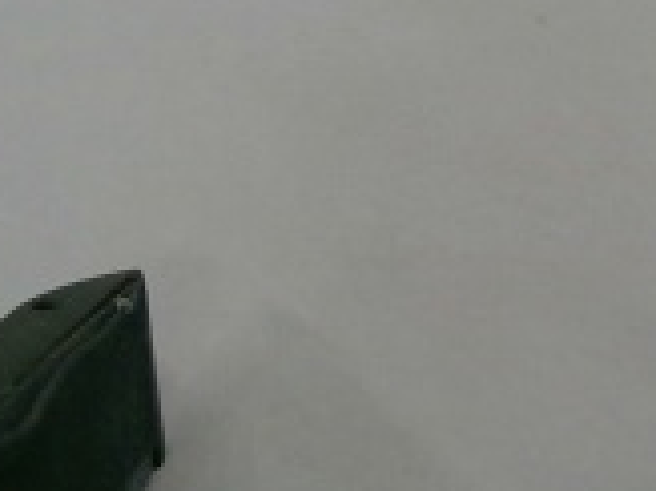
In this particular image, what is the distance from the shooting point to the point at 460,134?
11.8 centimetres

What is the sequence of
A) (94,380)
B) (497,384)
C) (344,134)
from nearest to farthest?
(94,380) → (497,384) → (344,134)

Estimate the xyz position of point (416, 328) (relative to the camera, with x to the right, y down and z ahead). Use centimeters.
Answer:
(1.1, 1.0, 10.6)

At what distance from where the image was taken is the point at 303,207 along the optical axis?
116 mm

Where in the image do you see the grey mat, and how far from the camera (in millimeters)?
[525, 82], 121 millimeters

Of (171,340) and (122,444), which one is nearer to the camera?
(122,444)

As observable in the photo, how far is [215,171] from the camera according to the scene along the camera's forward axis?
0.12 m

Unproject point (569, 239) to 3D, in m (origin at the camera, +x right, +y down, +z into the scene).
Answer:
(0.031, -0.001, 0.108)

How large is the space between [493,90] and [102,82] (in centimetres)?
5.6

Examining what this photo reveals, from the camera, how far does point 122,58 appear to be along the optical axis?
13.3cm

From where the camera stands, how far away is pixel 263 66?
0.422 feet

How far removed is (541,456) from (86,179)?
0.07m

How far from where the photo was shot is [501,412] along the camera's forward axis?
0.10 meters

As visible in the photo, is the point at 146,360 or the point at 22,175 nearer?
the point at 146,360

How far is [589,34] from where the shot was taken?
123 millimetres

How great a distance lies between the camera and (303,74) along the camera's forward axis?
0.13m

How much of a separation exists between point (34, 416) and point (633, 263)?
7.1 cm

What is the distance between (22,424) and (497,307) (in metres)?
0.06
